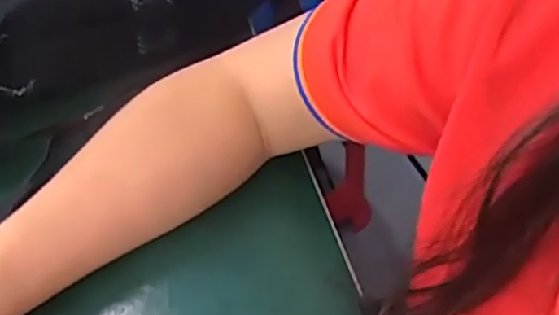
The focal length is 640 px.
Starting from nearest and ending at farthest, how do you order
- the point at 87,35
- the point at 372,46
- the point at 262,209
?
the point at 372,46
the point at 262,209
the point at 87,35

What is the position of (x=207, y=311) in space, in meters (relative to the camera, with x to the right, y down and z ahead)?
(-0.041, 0.086, 0.353)

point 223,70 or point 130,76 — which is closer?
point 223,70

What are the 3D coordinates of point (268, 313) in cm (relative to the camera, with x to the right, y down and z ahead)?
(-0.6, 8.6, 35.4)

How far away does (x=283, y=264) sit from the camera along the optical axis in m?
0.375

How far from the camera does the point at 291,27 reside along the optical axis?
39.0 centimetres

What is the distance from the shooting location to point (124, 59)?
1.514ft

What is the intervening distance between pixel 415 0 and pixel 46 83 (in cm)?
26.8

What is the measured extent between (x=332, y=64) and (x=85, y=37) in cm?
20.2

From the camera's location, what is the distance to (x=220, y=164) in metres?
0.385

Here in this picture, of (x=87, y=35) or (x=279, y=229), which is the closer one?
(x=279, y=229)

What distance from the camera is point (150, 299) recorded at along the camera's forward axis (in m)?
0.353

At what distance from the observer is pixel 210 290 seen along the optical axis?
362mm

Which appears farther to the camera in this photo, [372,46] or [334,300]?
[334,300]

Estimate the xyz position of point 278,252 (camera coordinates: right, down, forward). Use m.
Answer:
(-0.001, 0.056, 0.381)

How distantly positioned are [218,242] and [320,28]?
0.449 feet

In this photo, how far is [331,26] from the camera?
32.9cm

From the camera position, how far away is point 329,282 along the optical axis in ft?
1.202

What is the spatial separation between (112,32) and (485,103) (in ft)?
0.923

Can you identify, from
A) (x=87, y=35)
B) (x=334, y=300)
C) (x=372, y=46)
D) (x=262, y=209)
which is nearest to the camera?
(x=372, y=46)

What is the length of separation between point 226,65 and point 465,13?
0.159m

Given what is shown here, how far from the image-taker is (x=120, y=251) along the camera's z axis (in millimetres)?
360

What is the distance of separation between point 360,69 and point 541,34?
0.087 m
